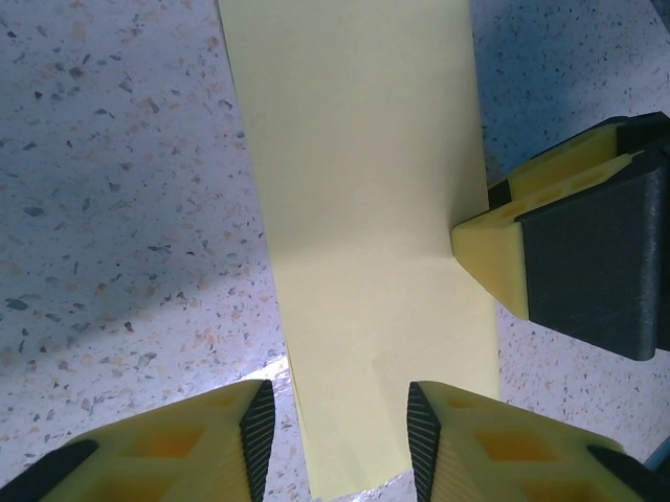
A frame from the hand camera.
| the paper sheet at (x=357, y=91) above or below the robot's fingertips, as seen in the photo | above |
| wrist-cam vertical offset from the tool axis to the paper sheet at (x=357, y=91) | up by 0.057 m |
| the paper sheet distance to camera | 0.154 m |
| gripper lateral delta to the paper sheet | right by 0.005 m |
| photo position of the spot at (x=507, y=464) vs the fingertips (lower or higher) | lower |
